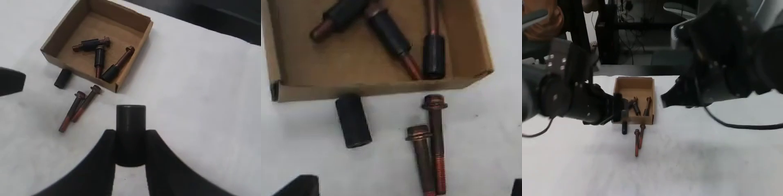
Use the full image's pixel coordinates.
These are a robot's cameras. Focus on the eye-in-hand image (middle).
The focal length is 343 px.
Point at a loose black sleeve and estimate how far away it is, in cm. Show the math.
Pixel: (354, 121)
Opposite edges: (340, 123), (366, 116)
Span in pixels = sqrt((366 - 340)^2 + (123 - 116)^2) = 27 px
Real span: about 1.8 cm
Depth = focal length * real span / span in pixels = 343 * 1.8 / 27 = 22.9 cm
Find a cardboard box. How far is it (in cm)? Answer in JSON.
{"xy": [377, 86], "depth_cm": 22.7}
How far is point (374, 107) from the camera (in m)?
0.255
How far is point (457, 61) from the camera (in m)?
0.282
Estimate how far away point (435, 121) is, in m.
0.260
